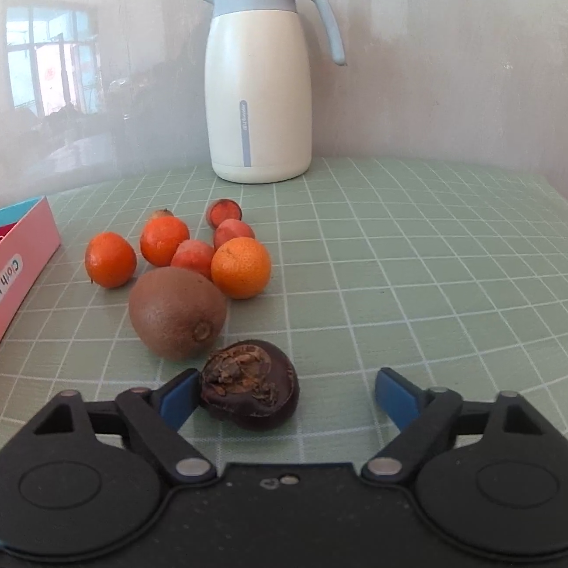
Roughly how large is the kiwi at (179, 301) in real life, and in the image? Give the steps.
True span ≈ 4.9 cm
Edges: (156, 355), (193, 270)
Span in pixels = √((193 - 156)² + (355 - 270)²) = 93 px
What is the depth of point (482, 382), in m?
0.15
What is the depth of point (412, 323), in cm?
19.3
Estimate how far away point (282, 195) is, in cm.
33.9
